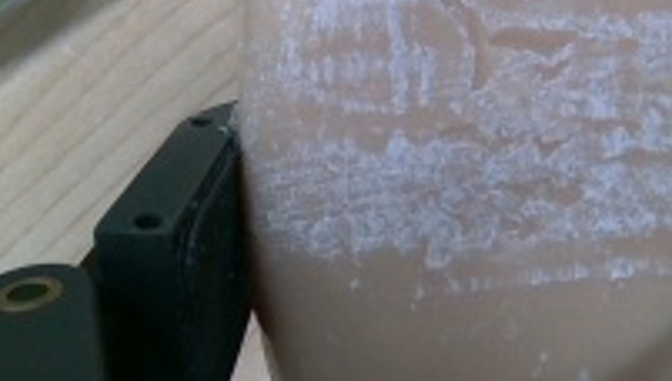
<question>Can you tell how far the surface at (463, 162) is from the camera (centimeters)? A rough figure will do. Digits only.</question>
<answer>7</answer>
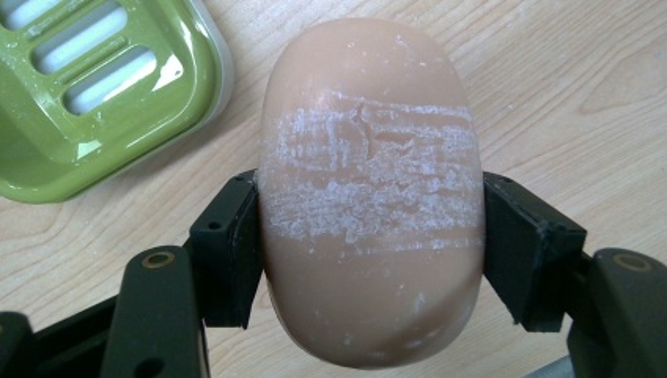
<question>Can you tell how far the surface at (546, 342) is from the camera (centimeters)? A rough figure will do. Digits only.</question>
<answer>19</answer>
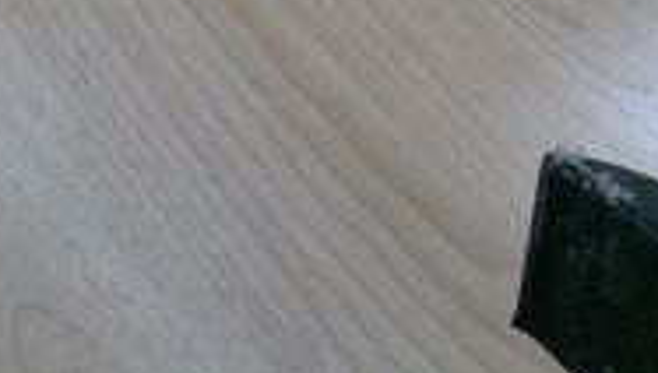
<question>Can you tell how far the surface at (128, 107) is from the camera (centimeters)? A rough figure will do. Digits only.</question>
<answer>22</answer>
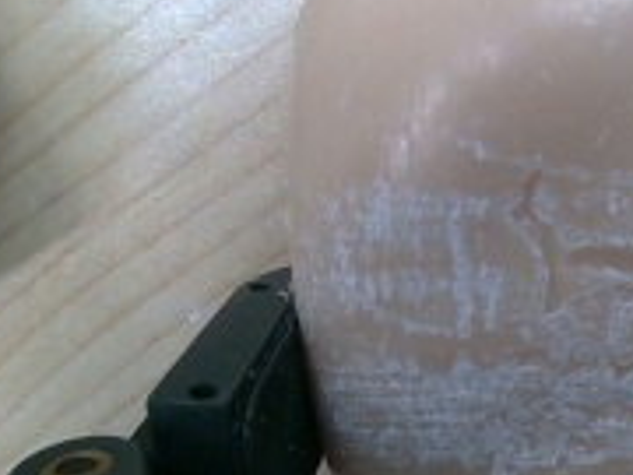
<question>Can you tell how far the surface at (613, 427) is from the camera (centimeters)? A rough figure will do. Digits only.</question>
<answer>7</answer>
